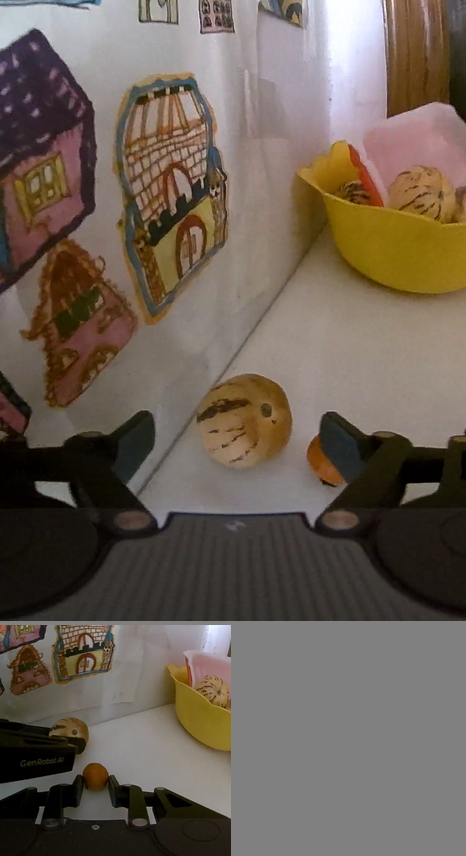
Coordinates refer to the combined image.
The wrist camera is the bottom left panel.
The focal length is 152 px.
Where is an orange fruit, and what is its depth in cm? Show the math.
Pixel: (95, 776)
Edge pixels: (92, 762), (99, 790)
Size in pixels = sqrt((99 - 92)**2 + (790 - 762)**2) = 29 px
True size ~ 2.8 cm
Distance = focal length * true size / size in pixels = 152 * 2.8 / 29 = 14.7 cm
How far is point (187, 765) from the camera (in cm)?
19.2
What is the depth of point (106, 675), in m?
0.194
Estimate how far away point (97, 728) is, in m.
0.242
